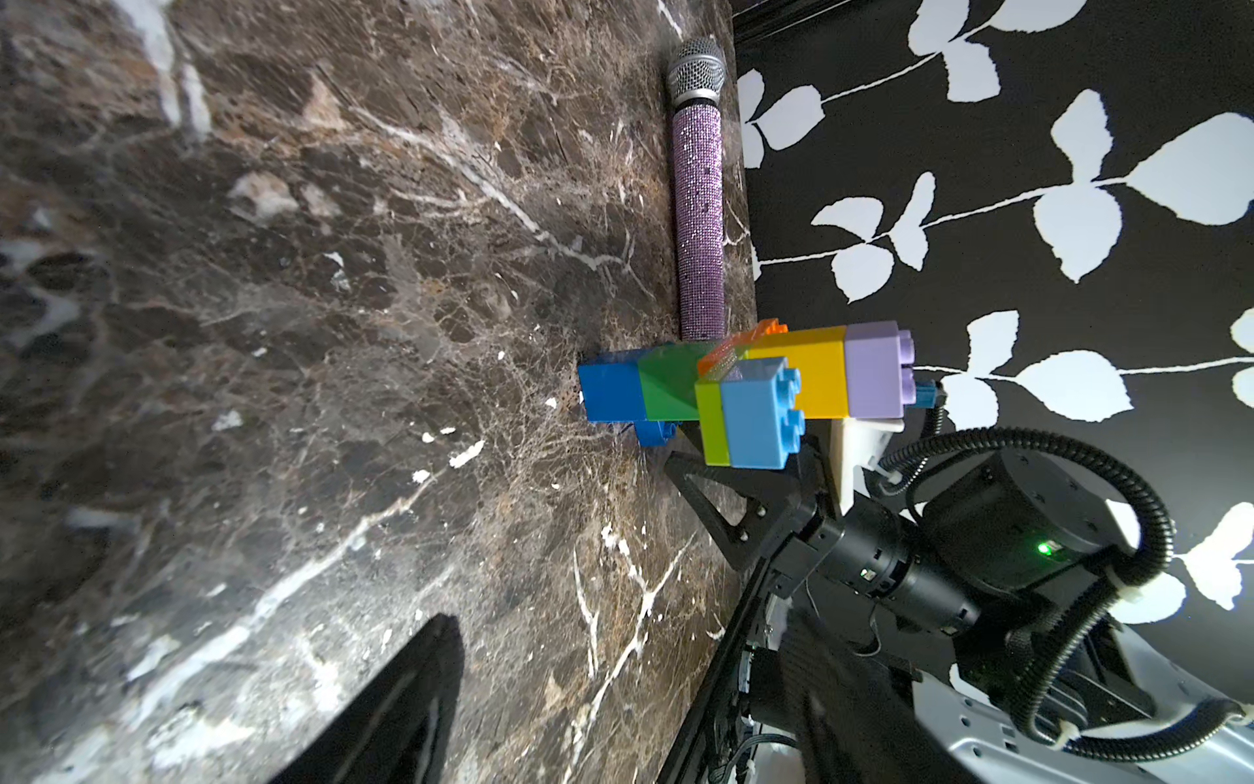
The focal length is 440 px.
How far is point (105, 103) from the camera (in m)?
0.099
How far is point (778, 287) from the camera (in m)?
0.707
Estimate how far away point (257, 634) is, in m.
0.117
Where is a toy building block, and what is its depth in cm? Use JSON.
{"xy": [746, 388], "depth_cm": 16.1}
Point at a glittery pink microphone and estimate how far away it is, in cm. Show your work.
Pixel: (699, 203)
Edge pixels: (670, 188), (722, 188)
Apparent size = 722 − 670 = 52 px
Actual size ≈ 4.3 cm
Depth = focal length × actual size / apparent size = 440 × 4.3 / 52 = 36.4 cm
